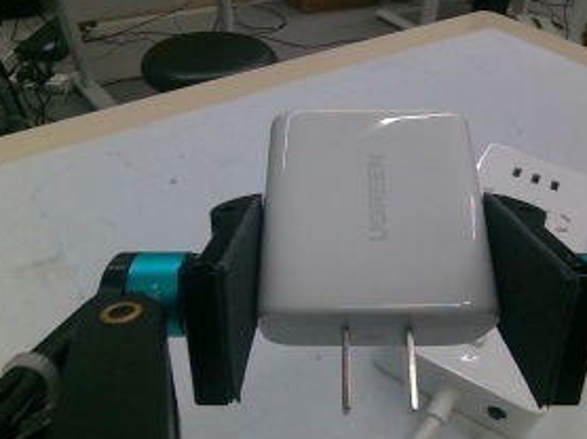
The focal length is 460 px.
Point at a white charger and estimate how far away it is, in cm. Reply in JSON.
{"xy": [376, 273], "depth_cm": 9.1}
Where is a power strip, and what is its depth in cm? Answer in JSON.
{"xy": [476, 368], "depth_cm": 22.3}
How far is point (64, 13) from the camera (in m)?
1.47
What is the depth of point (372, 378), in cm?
24.8
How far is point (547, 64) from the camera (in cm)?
57.3
